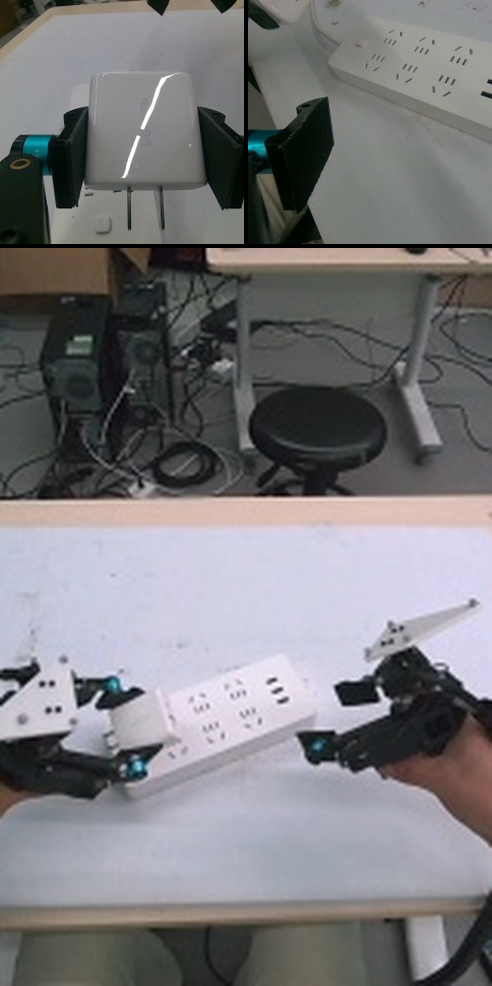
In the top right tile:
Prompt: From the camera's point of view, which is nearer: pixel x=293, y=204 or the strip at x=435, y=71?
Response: Pixel x=293, y=204

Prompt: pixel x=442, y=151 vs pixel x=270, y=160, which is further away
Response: Pixel x=442, y=151

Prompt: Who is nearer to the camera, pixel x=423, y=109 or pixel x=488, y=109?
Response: Pixel x=488, y=109

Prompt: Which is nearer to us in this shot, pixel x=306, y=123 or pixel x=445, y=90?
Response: Pixel x=306, y=123

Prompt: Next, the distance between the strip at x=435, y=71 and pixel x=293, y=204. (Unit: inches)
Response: 7.1 inches

